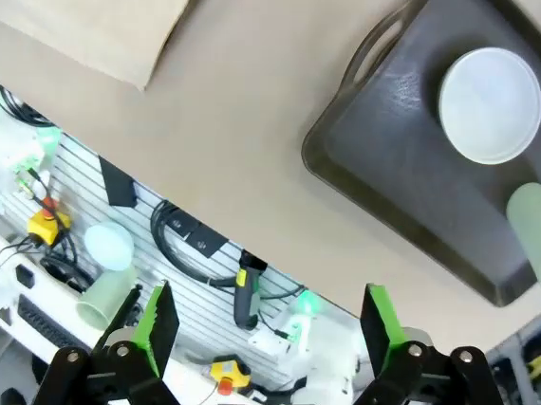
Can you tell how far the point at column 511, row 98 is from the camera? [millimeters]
I'd say 288 mm.
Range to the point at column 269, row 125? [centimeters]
37.6 cm.
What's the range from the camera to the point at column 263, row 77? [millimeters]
It's roughly 350 mm from the lens.
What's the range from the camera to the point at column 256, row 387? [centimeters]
I'd estimate 87.6 cm.
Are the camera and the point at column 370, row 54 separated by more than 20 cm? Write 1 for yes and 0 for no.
1
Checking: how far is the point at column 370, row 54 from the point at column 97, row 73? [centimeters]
The distance is about 32.4 cm.
